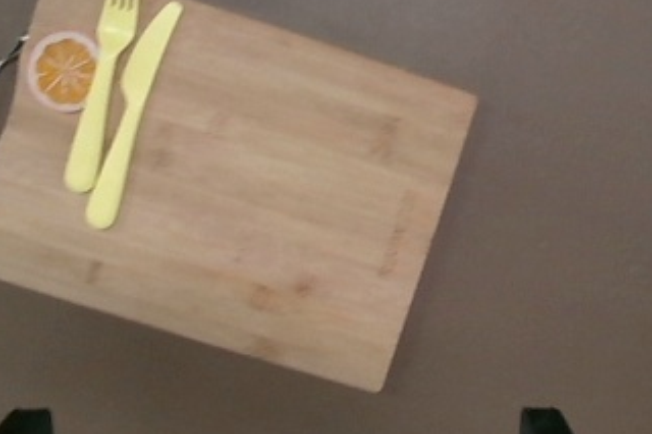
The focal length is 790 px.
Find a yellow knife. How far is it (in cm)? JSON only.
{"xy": [149, 51], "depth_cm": 57.4}
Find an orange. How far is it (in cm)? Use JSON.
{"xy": [62, 62], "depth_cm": 57.1}
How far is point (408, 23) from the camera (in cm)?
60.5
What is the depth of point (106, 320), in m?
0.597
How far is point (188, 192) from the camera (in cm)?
58.4
